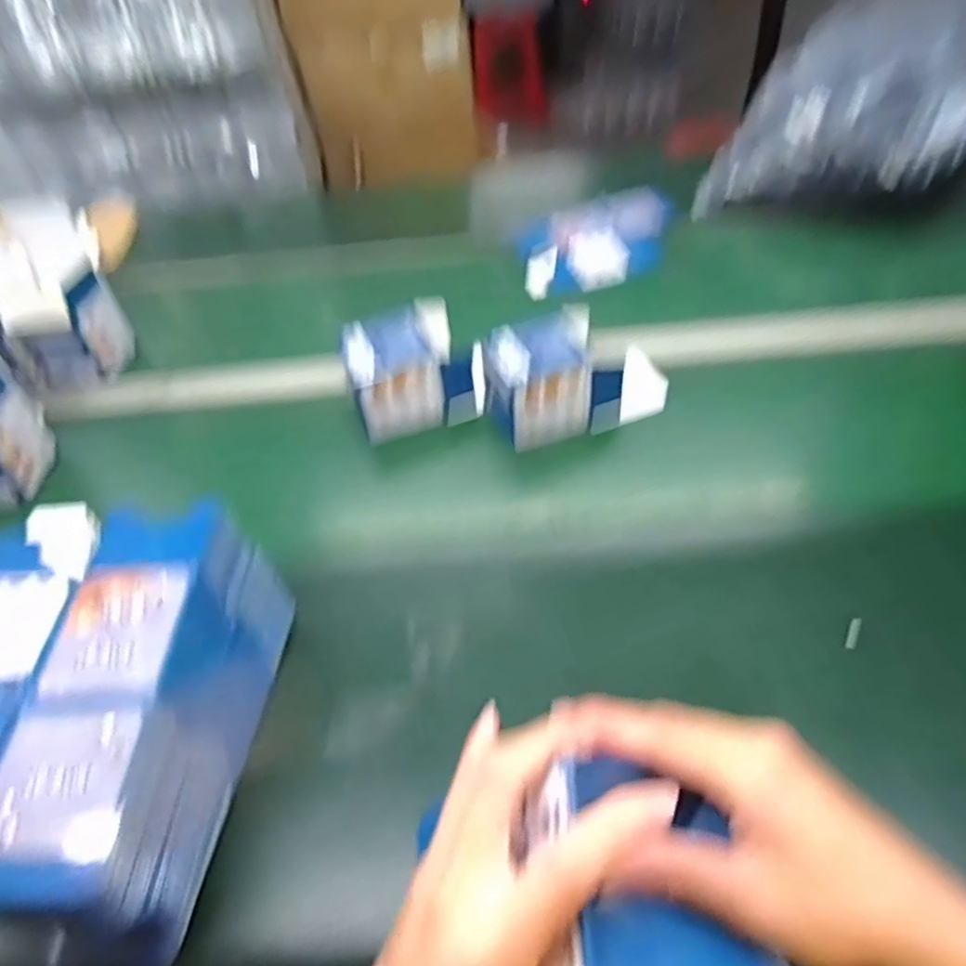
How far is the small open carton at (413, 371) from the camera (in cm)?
71.7
